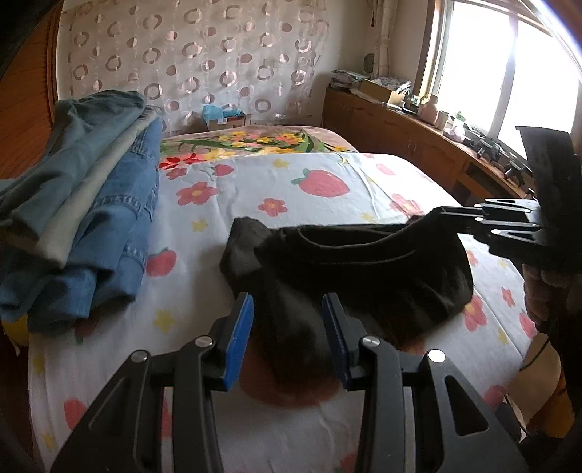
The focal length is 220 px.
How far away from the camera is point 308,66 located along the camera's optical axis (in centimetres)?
155.1

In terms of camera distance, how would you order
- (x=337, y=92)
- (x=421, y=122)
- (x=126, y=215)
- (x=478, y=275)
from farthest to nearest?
(x=337, y=92), (x=421, y=122), (x=478, y=275), (x=126, y=215)

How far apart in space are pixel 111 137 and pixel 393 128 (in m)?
1.682

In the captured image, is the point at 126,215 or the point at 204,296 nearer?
the point at 126,215

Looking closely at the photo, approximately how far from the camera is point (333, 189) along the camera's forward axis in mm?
306

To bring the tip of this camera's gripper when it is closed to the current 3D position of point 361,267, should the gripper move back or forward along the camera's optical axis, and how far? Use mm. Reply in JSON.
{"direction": "forward", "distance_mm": 43}

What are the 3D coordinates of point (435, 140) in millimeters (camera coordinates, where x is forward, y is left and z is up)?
(1071, -913, 632)

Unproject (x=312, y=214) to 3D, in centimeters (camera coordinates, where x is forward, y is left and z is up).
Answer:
(26.1, -2.7, 3.2)

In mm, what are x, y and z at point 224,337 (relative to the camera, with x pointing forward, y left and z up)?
(79, 25, -37)

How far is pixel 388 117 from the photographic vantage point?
134.4 centimetres

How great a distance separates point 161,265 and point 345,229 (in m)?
0.171

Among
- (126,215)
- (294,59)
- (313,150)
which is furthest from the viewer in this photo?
(294,59)

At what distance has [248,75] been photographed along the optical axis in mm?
1475

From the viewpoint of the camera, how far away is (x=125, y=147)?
15.7 centimetres

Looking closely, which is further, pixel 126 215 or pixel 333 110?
pixel 333 110

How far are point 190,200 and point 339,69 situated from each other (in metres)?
2.253

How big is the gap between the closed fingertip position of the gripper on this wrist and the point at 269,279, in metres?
0.038

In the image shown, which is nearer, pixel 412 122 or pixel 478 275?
pixel 478 275

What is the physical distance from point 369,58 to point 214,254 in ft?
8.056

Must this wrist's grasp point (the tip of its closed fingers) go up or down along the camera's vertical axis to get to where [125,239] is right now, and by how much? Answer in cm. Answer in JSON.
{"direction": "up", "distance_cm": 3.6}

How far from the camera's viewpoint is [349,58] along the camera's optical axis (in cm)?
161.4

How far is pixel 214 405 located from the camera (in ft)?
0.366

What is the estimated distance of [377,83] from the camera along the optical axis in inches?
53.41

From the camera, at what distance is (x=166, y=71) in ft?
3.776

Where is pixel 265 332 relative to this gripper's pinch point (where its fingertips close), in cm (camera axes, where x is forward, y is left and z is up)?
(1.6, 1.6, -2.8)

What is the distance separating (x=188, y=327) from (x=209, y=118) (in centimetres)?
181.4

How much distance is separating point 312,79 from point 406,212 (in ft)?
6.594
